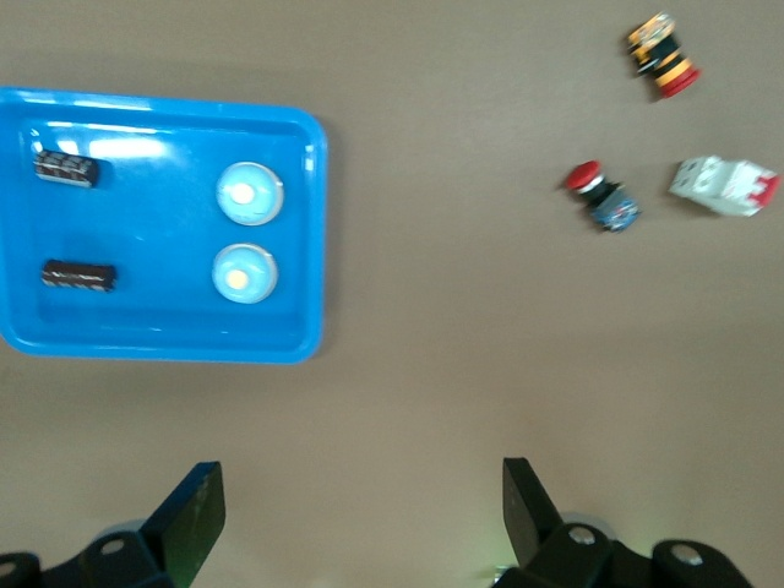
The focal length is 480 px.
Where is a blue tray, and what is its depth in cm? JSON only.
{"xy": [151, 219], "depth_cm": 50.2}
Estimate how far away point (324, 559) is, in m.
0.610
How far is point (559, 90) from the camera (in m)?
0.499
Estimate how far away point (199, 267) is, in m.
0.517
